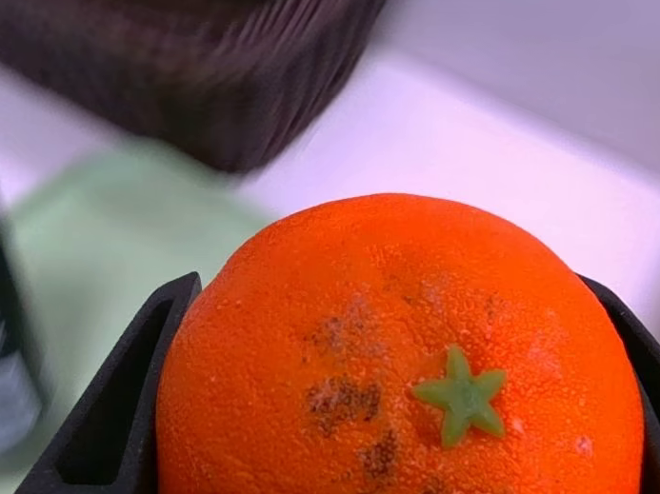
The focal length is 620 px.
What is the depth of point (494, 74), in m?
0.35
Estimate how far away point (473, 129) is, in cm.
35.9
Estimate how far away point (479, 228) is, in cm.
8.4
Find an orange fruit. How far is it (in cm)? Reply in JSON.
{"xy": [398, 484], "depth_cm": 6.6}
